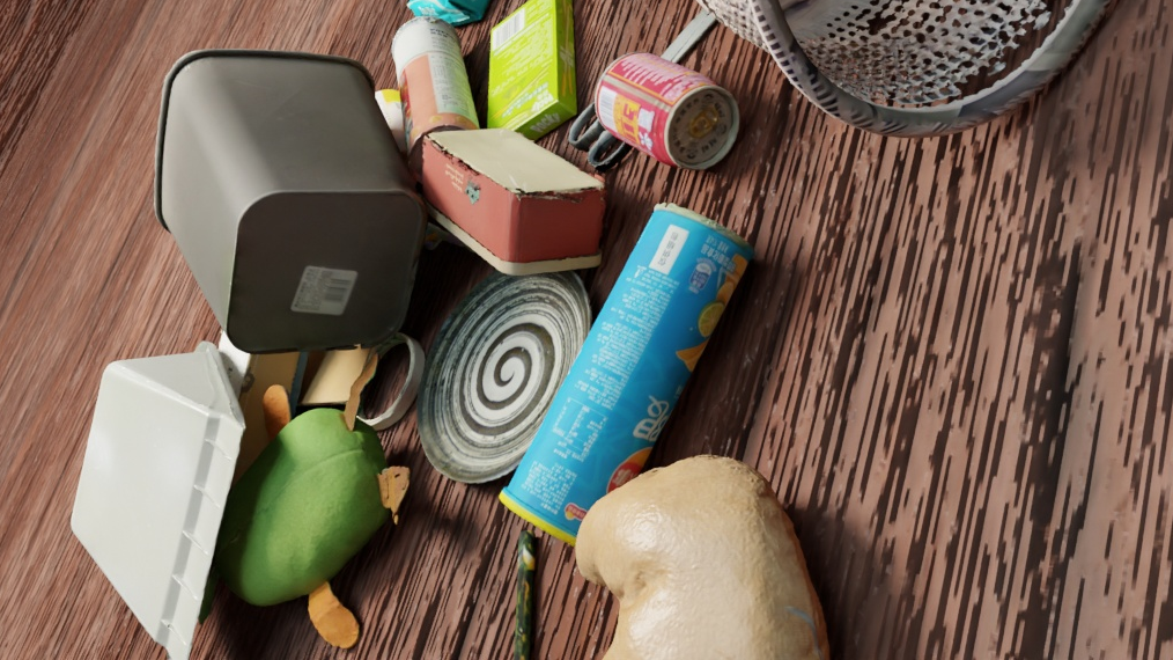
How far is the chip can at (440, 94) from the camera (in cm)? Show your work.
Edges: (427, 17), (415, 172)
Physical span across the view ~ 14.5 cm
Apparent span = sqrt((427 - 415)**2 + (172 - 17)**2) = 155 px
Focal length ~ 1060 px
Distance from the camera = focal length * physical span / apparent span = 1060 * 14.5 / 155 = 99.2 cm
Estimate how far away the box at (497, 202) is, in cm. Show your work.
Edges: (423, 195), (605, 195)
Physical span across the view ~ 14.0 cm
Apparent span = 605 - 423 = 182 px
Distance from the camera = focal length * physical span / apparent span = 1060 * 14.0 / 182 = 81.5 cm
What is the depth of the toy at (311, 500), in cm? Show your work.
Edges: (370, 353), (288, 601)
Physical span across the view ~ 20.6 cm
Apparent span = sqrt((370 - 288)**2 + (601 - 353)**2) = 261 px
Distance from the camera = focal length * physical span / apparent span = 1060 * 20.6 / 261 = 83.7 cm
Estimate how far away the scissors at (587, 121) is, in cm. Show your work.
Edges: (710, 12), (587, 161)
Physical span across the view ~ 15.2 cm
Apparent span = sqrt((710 - 587)**2 + (161 - 12)**2) = 193 px
Distance from the camera = focal length * physical span / apparent span = 1060 * 15.2 / 193 = 83.5 cm
